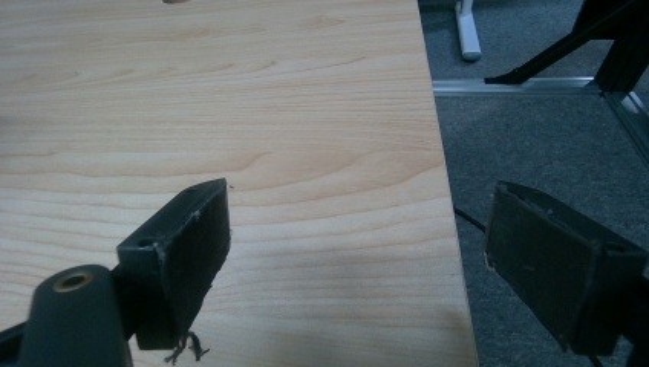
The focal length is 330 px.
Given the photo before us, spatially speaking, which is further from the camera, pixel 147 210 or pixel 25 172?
pixel 25 172

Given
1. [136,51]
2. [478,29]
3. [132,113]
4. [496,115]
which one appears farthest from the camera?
[478,29]

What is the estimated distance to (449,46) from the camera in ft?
4.03

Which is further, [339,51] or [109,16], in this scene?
[109,16]

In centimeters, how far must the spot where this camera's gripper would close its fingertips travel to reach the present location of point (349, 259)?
2.9

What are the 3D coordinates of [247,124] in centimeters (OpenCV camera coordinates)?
(-4.5, -3.6, 19.9)

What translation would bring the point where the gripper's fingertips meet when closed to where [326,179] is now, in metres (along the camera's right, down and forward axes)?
(-0.007, -0.011, 0.050)

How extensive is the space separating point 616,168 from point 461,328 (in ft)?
3.46

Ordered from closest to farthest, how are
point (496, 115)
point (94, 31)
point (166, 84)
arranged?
1. point (166, 84)
2. point (94, 31)
3. point (496, 115)

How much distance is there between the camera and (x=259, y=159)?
177mm

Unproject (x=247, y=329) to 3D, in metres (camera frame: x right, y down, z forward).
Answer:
(-0.027, 0.052, 0.118)

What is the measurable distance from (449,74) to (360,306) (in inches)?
45.63

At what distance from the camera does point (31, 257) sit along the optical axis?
15.0cm

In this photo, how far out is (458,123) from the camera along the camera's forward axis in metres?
1.05

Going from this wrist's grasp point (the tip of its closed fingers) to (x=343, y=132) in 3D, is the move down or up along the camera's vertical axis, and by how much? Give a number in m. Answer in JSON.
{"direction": "up", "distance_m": 0.037}

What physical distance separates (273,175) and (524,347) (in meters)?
0.72

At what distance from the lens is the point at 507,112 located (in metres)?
1.06

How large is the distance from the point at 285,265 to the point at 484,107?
1.13 metres

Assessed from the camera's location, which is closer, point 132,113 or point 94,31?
point 132,113

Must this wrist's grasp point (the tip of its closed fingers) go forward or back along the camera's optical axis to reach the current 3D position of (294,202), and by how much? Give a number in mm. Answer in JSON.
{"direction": "forward", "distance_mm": 42}

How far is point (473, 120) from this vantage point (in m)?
1.05

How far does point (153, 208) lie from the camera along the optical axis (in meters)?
0.16

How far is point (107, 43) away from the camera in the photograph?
30.7 cm

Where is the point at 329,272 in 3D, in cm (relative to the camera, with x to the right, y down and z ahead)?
(0.3, 3.5, 12.9)

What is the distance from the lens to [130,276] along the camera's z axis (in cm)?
6.3

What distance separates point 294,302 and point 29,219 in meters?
0.15

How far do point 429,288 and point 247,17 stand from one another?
29.6 cm
